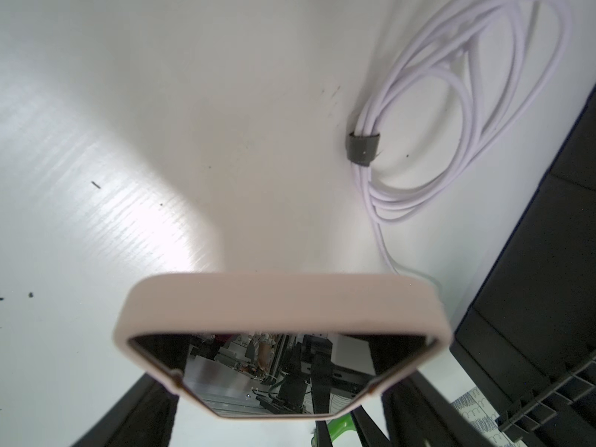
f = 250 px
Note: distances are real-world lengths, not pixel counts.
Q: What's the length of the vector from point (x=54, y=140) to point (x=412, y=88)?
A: Approx. 0.164 m.
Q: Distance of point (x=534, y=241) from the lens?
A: Approx. 0.258 m.
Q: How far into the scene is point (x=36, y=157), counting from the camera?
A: Approx. 0.087 m.
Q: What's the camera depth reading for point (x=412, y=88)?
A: Approx. 0.136 m.
